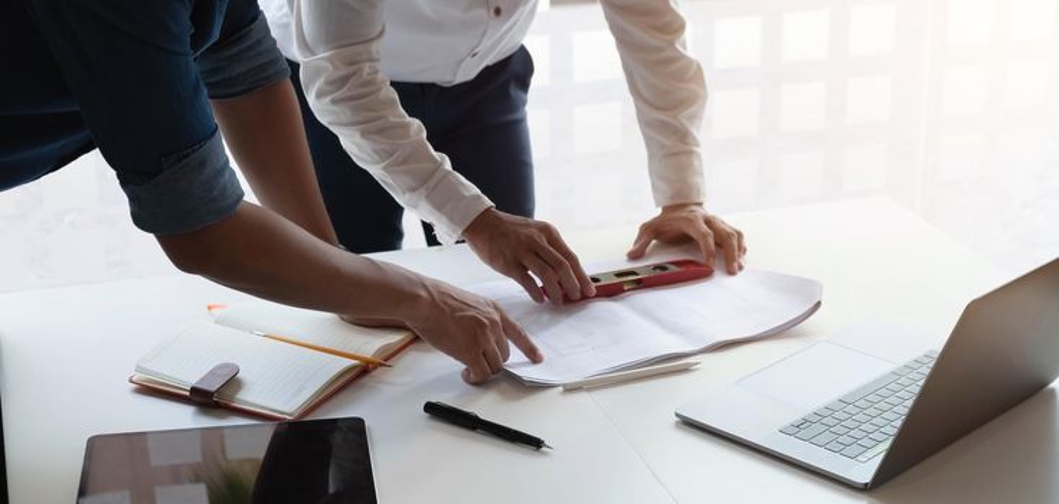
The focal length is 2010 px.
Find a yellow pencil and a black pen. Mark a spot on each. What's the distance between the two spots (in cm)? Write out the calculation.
Yellow pencil: at (327, 350), depth ≈ 228.1 cm
Black pen: at (480, 424), depth ≈ 212.0 cm
Gap across the image ≈ 19.0 cm
Depth gap = 228.1 − 212.0 = 16.1 cm
Total distance = √(gap across the image² + depth gap²) = √(19.0² + 16.1²) = 24.9 cm
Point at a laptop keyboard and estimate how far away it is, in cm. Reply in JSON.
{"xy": [865, 414], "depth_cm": 212.4}
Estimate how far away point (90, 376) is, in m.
2.253
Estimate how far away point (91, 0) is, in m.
1.906
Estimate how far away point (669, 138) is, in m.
2.737
